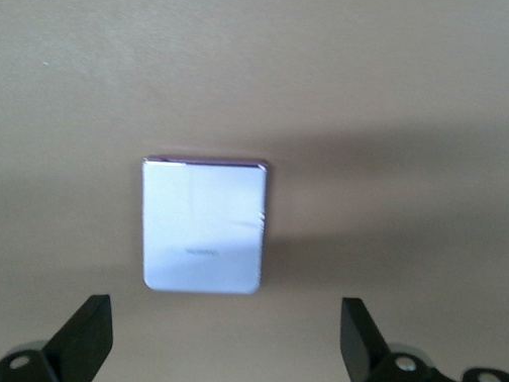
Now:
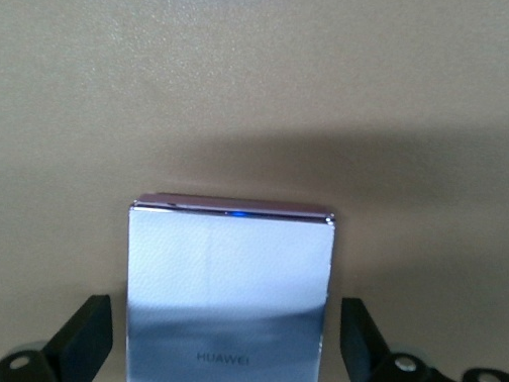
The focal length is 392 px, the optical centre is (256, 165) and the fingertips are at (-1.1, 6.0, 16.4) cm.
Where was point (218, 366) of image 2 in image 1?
[200, 259]
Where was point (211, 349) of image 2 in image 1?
[195, 248]
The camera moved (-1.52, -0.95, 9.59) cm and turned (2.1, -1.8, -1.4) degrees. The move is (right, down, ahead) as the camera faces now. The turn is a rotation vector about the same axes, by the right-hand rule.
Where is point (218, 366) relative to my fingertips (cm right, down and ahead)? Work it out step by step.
Same point in image 1: (200, 259)
Lens distortion: small
Corrected for the turn = (200, 259) rotated by (-2.1, 1.8, 1.4) degrees = (210, 273)
Parallax in y = 273 - 366 = -93 px
Pixels from centre = 273 - 165 = 108 px
Depth = (focal length * move down - pixels from centre * move ahead) / parallax = (392 * (-0.95) - 108 * 9.59) / (-93) = (-372.4 - 1035.72) / (-93) = -1408.12 / (-93) = 15.1 cm
Right of the camera = (x - centre x) * depth / focal length = (218 - 256) * 15.1 / 392 = -1.5 cm
Down from the camera = (y - centre y) * depth / focal length = (366 - 165) * 15.1 / 392 = 7.7 cm
From the fingertips = (right, down, depth) - fingertips = (-1.5, 7.7, 15.1) - (-1.1, 6.0, 16.4) = (-0.4, 1.7, -1.3) cm
Is that point where the fingertips would close? maybe
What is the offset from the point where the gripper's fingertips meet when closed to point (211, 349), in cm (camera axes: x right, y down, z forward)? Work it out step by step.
Same point in image 1: (195, 248)
Lens distortion: small
Corrected for the turn = (195, 248) rotated by (-2.1, 1.8, 1.4) degrees = (205, 261)
Parallax in y = 261 - 349 = -88 px
Pixels from centre = 261 - 165 = 96 px
Depth = (focal length * move down - pixels from centre * move ahead) / parallax = (392 * (-0.95) - 96 * 9.59) / (-88) = (-372.4 - 920.64) / (-88) = -1293.04 / (-88) = 14.7 cm
Right of the camera = (x - centre x) * depth / focal length = (211 - 256) * 14.7 / 392 = -1.7 cm
Down from the camera = (y - centre y) * depth / focal length = (349 - 165) * 14.7 / 392 = 6.9 cm
From the fingertips = (right, down, depth) - fingertips = (-1.7, 6.9, 14.7) - (-1.1, 6.0, 16.4) = (-0.6, 0.9, -1.7) cm
Is that point where the fingertips would close? yes
